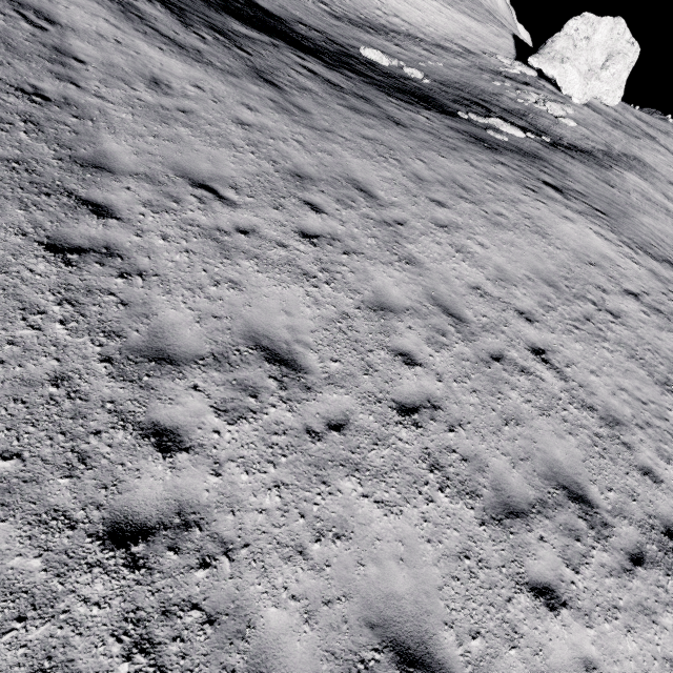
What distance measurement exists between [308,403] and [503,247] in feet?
25.8

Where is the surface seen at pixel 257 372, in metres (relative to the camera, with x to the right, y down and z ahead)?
(-1.21, 0.55, 5.12)

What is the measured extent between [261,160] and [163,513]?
7574 mm

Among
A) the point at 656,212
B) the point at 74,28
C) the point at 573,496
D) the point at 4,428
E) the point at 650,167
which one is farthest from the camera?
the point at 650,167

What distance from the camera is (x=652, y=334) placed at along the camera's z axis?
33.3ft

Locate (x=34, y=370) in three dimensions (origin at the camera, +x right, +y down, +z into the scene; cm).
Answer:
(-362, 41, 403)

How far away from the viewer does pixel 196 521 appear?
12.8ft

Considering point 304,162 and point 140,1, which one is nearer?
point 304,162

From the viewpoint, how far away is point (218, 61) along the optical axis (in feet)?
34.3

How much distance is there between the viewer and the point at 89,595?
10.6ft

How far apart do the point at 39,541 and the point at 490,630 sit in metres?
5.40

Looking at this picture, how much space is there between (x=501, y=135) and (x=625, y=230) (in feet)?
23.1

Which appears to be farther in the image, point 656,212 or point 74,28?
point 656,212

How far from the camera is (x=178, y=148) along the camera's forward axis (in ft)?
23.7

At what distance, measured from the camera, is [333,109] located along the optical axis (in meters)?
11.4

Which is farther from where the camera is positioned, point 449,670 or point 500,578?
point 500,578

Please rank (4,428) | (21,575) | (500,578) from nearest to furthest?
1. (21,575)
2. (4,428)
3. (500,578)

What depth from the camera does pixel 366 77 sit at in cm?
1580

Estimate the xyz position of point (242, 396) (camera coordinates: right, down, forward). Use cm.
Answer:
(-135, 87, 484)

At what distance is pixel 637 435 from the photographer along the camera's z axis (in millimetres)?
7543

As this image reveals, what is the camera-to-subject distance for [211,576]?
368 cm

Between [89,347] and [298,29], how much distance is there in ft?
69.9

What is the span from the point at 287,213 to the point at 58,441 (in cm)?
563
